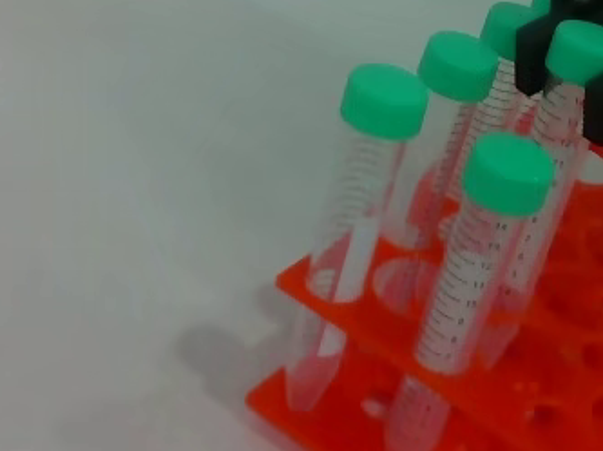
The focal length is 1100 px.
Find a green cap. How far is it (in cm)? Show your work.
Location: (509, 172)
Opposite edges: (470, 160), (548, 189)
Apparent span = sqrt((548 - 470)**2 + (189 - 160)**2) = 83 px
Actual span ~ 2.0 cm
Depth = focal length * actual span / apparent span = 1100 * 2.0 / 83 = 26.5 cm
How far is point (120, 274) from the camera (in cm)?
36.3
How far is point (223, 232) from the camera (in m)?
0.396
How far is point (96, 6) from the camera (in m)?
0.503
